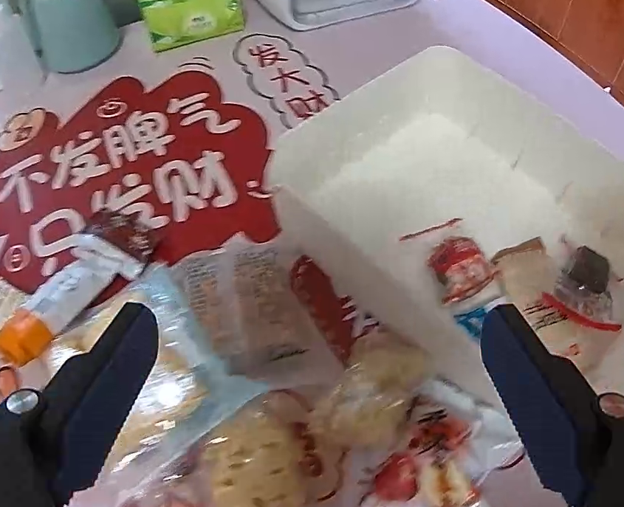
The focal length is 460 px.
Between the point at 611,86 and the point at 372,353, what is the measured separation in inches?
74.22

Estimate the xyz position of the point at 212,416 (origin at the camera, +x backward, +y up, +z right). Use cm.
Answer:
(-25.9, -10.0, -6.0)

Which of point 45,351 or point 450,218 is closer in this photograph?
point 45,351

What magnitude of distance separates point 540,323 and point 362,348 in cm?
14.7

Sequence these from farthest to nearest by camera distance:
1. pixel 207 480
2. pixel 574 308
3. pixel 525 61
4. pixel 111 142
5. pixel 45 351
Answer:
pixel 525 61 → pixel 111 142 → pixel 574 308 → pixel 45 351 → pixel 207 480

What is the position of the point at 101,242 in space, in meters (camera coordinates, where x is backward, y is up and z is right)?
(-0.356, 0.005, -0.178)

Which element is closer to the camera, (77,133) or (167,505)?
(167,505)

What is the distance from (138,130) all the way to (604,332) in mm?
492

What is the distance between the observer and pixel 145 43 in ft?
1.76

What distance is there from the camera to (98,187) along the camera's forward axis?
16.07 inches

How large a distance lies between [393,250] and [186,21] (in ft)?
1.26

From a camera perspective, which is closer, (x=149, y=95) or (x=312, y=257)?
(x=312, y=257)

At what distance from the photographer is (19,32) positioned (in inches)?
16.96

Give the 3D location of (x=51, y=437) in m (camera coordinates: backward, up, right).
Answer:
(-0.066, -0.034, -0.045)

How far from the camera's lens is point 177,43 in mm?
519

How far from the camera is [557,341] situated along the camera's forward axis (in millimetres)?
318

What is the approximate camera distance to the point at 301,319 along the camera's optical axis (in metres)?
0.32

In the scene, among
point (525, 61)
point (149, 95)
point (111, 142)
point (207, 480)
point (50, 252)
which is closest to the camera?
point (207, 480)

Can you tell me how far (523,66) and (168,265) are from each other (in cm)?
51.2

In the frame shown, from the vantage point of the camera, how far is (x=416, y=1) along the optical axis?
1.991 ft

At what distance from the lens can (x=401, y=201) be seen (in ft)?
1.32

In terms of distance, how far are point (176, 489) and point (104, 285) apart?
16.8cm

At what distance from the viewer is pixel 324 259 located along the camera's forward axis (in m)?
0.34
